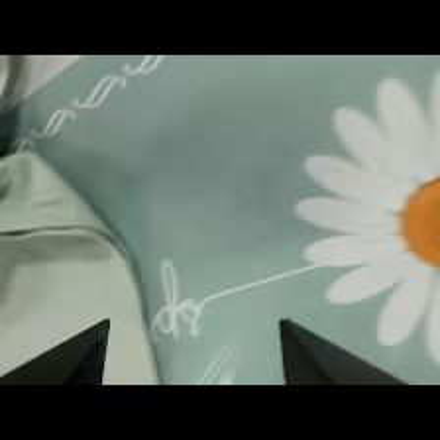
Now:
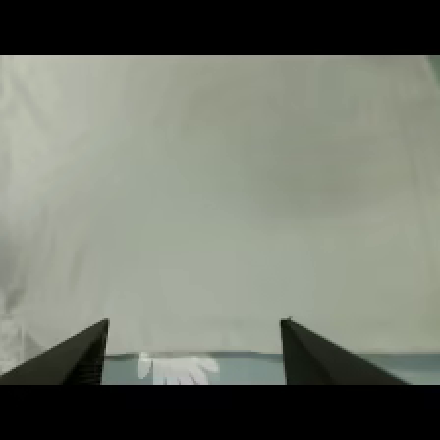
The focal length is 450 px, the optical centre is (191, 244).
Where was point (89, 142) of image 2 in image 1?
out of view
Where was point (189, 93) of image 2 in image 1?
out of view
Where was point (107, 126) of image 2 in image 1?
out of view
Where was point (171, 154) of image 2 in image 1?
out of view
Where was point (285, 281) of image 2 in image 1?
[113, 298]
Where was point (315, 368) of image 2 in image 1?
on the gripper
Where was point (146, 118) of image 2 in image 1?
out of view
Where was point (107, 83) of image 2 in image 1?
out of view
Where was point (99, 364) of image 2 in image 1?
on the gripper
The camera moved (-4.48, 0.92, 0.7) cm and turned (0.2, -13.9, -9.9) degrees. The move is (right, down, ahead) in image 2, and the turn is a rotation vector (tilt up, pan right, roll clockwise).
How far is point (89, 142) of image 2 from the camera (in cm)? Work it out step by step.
Match in image 1: out of view, so can't triangulate
Depth by eye ≈ 38.4 cm
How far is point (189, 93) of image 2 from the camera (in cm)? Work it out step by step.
Match in image 1: out of view, so can't triangulate
Depth by eye ≈ 30.4 cm
